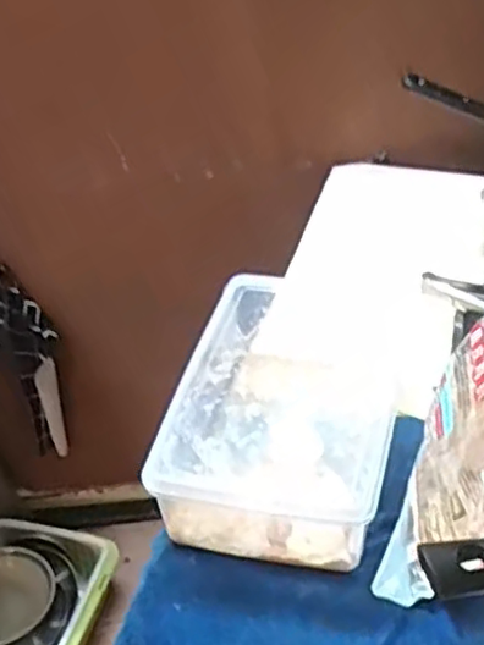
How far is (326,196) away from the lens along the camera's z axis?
3.641 feet

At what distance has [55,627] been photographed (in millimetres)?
1403

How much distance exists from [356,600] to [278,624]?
0.07 meters

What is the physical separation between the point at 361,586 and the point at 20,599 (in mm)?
1023

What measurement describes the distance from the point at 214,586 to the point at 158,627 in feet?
0.18

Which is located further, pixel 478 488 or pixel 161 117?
pixel 161 117

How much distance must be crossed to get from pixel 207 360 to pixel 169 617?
0.23 meters

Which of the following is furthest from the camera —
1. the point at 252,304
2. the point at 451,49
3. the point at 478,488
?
the point at 451,49

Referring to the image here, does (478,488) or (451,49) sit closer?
(478,488)

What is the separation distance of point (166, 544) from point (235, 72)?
84.2 centimetres

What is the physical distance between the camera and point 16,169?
50.84 inches

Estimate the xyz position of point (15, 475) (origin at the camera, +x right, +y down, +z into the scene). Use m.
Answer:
(-0.446, 0.305, 1.560)

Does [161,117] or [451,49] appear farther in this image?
[161,117]

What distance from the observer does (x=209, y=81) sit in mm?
1300

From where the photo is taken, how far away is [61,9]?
110.9cm

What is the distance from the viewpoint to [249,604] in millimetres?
618

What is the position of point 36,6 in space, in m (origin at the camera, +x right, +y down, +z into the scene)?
(-0.261, -0.401, 1.081)

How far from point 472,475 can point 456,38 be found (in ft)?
2.63

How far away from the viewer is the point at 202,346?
2.397 feet

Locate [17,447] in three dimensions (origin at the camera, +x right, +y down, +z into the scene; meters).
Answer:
(-0.422, 0.239, 1.499)

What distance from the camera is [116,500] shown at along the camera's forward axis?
1637mm

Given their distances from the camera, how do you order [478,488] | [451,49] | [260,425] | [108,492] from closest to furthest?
[478,488] → [260,425] → [451,49] → [108,492]

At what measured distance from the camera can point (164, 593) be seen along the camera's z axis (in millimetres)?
642
